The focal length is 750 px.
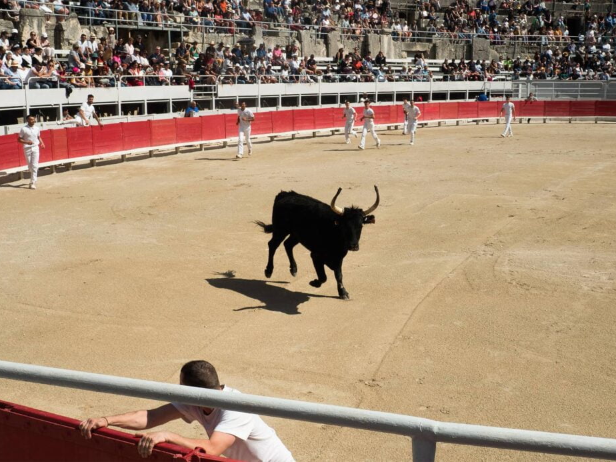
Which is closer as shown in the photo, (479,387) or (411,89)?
(479,387)

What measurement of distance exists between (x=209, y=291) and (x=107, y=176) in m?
10.7

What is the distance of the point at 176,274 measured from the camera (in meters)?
10.2

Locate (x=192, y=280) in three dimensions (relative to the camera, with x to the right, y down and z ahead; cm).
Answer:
(-153, 65, 990)

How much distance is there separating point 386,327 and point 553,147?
61.1 feet

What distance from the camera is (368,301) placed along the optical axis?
9.12 m

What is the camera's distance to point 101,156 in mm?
21194

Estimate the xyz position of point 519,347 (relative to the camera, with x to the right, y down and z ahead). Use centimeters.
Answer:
(212, 116, 745)

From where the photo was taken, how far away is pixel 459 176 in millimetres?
18613

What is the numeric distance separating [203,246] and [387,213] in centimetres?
413

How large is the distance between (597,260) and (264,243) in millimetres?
5071

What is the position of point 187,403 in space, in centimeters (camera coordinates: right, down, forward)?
(-41, 59, 255)

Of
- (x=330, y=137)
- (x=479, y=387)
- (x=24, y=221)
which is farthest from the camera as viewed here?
(x=330, y=137)

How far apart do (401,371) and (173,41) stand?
2734cm

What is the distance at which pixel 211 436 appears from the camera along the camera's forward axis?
126 inches

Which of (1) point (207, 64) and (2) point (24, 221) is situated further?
(1) point (207, 64)

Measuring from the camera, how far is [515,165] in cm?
2042

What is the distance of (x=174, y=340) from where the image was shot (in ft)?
25.2

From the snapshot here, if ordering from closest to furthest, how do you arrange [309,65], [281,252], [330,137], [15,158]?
[281,252] < [15,158] < [330,137] < [309,65]

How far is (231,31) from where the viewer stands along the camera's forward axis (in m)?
33.8

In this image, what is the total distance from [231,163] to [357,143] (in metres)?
7.10

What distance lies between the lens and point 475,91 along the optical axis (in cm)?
4255
